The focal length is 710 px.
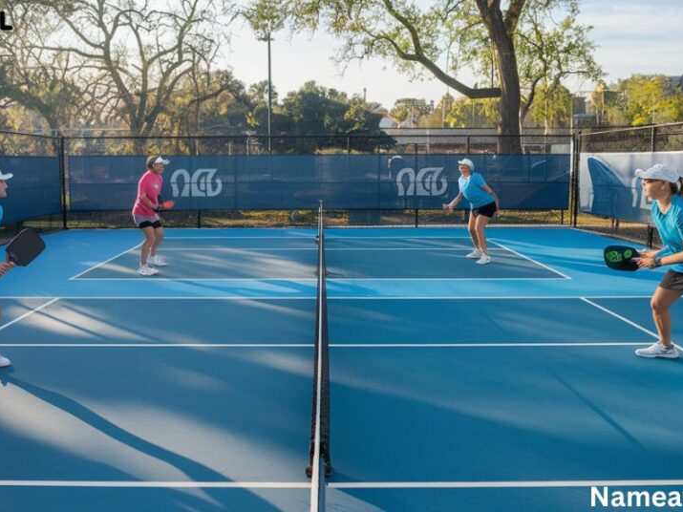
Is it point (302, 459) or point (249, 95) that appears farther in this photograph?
point (249, 95)

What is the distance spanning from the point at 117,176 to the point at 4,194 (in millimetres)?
14487

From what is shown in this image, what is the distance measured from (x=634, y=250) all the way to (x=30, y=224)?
59.2ft

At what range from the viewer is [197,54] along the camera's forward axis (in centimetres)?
3179

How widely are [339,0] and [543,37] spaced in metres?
10.7

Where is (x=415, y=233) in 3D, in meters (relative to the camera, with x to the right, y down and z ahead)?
(2.02, -0.62, 19.65)

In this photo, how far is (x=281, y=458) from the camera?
4.81 meters

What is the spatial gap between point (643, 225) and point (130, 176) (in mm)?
15552

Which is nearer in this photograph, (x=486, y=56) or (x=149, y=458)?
(x=149, y=458)

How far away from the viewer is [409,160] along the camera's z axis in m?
20.3

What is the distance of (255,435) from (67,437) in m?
1.37

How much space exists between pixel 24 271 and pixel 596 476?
11185mm

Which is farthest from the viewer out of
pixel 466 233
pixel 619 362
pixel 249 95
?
pixel 249 95

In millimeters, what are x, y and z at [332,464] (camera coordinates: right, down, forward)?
(-58, 1385, 4727)

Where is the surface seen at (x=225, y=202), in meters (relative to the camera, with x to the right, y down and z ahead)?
(-3.30, -1.54, 20.23)

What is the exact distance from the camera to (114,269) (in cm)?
1304

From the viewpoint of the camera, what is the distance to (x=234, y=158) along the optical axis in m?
20.1

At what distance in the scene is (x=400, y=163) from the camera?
20.3 m

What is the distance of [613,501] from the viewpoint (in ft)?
14.0

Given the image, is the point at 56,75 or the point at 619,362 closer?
the point at 619,362

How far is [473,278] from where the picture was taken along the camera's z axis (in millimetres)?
12124

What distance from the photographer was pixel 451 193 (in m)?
20.4

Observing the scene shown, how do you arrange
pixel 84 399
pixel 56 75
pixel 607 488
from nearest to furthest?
pixel 607 488
pixel 84 399
pixel 56 75
